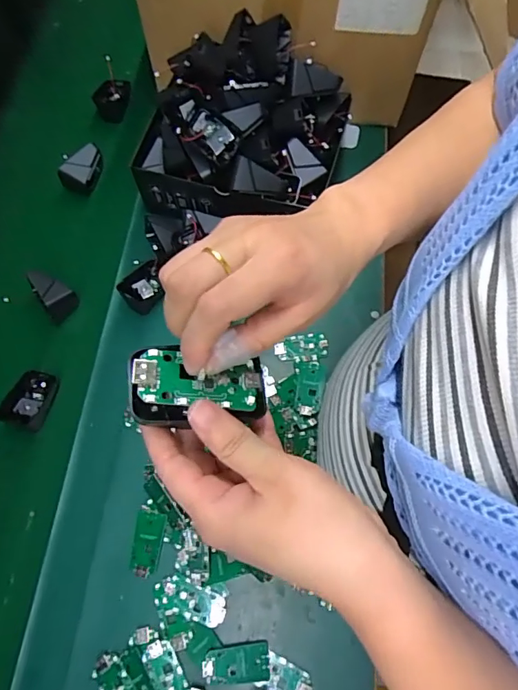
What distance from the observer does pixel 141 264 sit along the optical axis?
58.7 centimetres

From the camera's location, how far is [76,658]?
45.7 centimetres

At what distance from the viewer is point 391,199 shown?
276 millimetres

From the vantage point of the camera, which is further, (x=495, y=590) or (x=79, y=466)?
(x=79, y=466)

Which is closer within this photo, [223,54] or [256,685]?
[256,685]

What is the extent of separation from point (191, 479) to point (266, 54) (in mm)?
561

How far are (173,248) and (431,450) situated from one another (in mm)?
453

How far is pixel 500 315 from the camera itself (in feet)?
0.625

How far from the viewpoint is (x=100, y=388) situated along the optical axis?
55.5 cm

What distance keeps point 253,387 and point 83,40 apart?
2.951 ft

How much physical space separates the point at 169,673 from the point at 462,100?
556 mm

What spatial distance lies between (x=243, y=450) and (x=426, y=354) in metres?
0.105

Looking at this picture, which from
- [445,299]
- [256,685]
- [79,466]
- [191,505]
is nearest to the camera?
[191,505]

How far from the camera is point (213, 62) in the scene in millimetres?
542

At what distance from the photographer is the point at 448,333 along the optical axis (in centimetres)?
22.3

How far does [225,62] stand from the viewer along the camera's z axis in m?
0.555

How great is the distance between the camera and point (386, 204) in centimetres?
27.5

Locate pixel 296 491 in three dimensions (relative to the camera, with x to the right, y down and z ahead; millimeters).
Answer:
(16, 62, 196)

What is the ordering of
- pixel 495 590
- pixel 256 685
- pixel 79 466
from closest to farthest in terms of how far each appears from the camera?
1. pixel 495 590
2. pixel 256 685
3. pixel 79 466

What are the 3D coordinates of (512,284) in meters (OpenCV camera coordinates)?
(0.106, -0.025, 0.193)

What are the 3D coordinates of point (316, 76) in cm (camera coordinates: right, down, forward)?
(6.9, -32.0, 55.2)

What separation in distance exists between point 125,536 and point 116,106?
2.050 feet
